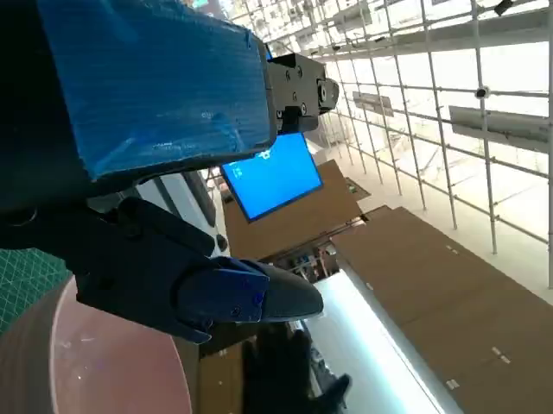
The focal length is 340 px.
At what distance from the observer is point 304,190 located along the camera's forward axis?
1.399m

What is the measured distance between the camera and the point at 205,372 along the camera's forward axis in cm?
251.9

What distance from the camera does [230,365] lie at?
2496mm

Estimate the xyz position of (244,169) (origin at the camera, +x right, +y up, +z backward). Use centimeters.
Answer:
(-12.2, 15.5, -132.0)

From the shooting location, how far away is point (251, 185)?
1.338 meters

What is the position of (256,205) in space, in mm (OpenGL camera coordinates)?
(-77, 14, -1355)

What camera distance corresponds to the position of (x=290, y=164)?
1.367m

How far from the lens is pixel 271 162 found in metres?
1.345

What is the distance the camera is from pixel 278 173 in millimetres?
1360

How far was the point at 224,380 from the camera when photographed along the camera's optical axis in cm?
239.9

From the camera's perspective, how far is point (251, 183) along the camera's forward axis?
1.337m
